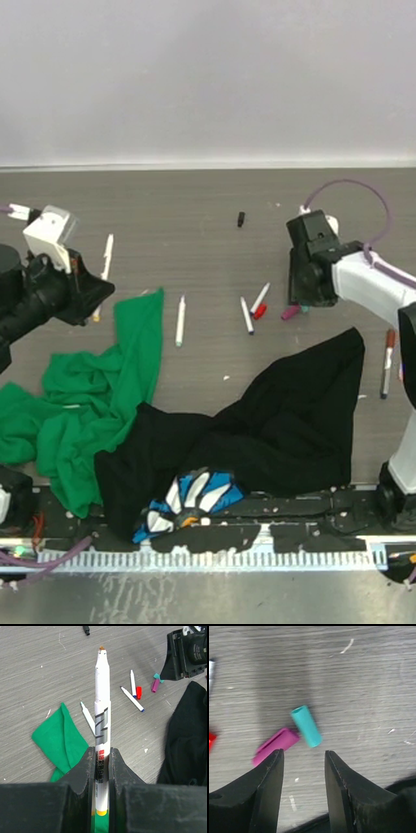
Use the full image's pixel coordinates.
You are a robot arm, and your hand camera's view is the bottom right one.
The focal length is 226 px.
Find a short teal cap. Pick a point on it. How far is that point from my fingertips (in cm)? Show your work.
Where the fingertips would meet: pixel (303, 756), depth ≈ 14.9 cm
Short teal cap: pixel (306, 725), depth ≈ 16.5 cm
Forward = object depth - fingertip depth = 16.5 - 14.9 = 1.6 cm
Right of the fingertips ≈ 0.3 cm
Down from the fingertips ≈ -2.0 cm
Distance = √(forward² + right² + down²) = √(1.6² + 0.3² + (-2.0)²) = 2.6 cm
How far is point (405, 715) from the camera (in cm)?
17.1
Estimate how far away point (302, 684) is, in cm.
16.3
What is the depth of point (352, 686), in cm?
16.3
